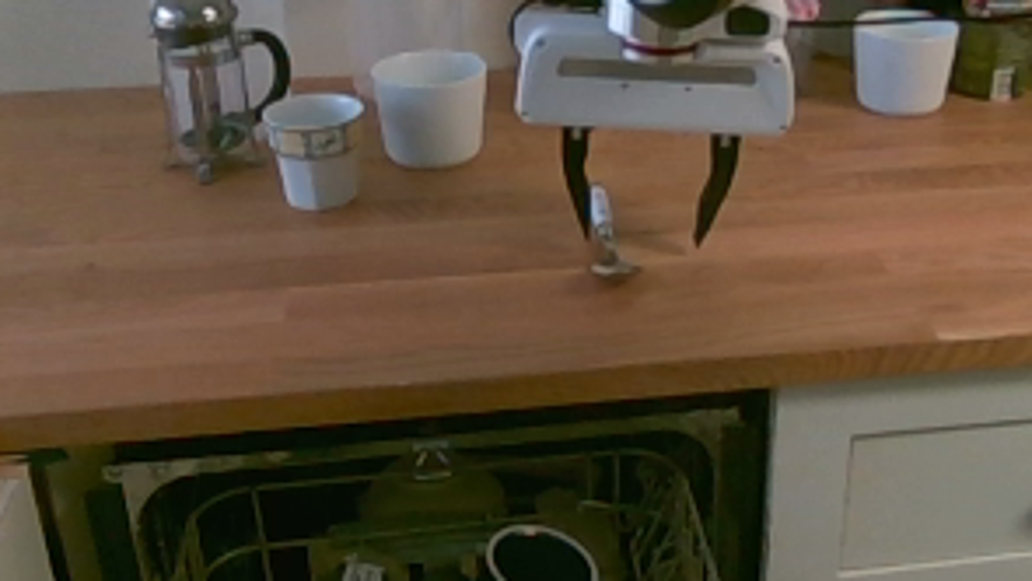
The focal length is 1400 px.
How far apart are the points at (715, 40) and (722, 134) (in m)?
0.09
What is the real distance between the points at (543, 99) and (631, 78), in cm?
6.5
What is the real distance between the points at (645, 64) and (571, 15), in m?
0.06
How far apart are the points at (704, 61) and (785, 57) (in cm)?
5.6
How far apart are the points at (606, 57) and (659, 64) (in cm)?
3.7
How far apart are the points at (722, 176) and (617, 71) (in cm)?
11.5
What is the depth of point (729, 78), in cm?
99.5
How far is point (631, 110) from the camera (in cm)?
100.7
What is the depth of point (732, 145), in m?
1.02
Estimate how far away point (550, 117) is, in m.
1.01
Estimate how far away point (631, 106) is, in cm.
100.6
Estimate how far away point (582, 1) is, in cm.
98.3
